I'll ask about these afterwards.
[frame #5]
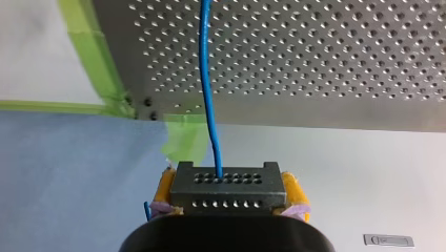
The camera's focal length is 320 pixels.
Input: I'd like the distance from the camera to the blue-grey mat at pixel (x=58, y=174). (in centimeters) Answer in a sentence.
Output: From where the picture was taken, the blue-grey mat at pixel (x=58, y=174) is about 65 cm away.
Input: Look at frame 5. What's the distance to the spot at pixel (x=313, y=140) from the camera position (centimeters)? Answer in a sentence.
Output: The camera's distance to the spot at pixel (x=313, y=140) comes out to 77 cm.
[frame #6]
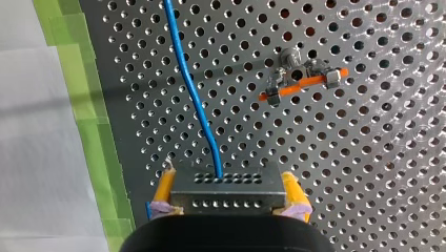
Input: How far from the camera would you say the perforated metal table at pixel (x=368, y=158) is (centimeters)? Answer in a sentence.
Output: The perforated metal table at pixel (x=368, y=158) is at a depth of 31 cm.
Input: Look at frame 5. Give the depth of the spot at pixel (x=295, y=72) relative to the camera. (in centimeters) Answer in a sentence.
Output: Along the camera's viewing axis, the spot at pixel (x=295, y=72) is 38 cm out.
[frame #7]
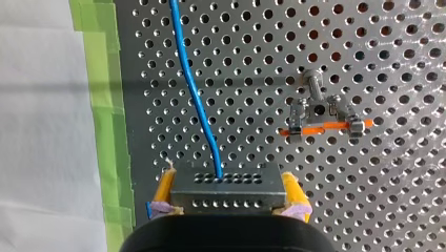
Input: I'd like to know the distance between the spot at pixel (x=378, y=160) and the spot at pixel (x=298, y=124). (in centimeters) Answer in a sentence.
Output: Measured in 3D, the distance from the spot at pixel (x=378, y=160) to the spot at pixel (x=298, y=124) is 20 cm.
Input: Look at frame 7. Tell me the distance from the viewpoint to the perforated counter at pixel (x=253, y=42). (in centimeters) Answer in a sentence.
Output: The estimated depth of the perforated counter at pixel (x=253, y=42) from the camera is 30 cm.
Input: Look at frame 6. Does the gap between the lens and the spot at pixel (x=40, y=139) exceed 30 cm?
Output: Yes
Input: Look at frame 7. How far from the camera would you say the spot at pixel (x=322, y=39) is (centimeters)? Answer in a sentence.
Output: The spot at pixel (x=322, y=39) is at a depth of 29 cm.
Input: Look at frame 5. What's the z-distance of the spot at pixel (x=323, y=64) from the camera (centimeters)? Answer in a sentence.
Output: From where the picture was taken, the spot at pixel (x=323, y=64) is about 37 cm away.
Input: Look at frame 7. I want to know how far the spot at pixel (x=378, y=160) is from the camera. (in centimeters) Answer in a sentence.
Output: The range from the camera to the spot at pixel (x=378, y=160) is 31 cm.
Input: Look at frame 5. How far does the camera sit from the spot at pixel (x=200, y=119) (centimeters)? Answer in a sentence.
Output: The camera is separated from the spot at pixel (x=200, y=119) by 47 cm.
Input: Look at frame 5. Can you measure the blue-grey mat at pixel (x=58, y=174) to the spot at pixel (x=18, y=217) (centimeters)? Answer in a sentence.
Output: The straight-line distance between the blue-grey mat at pixel (x=58, y=174) and the spot at pixel (x=18, y=217) is 15 cm.
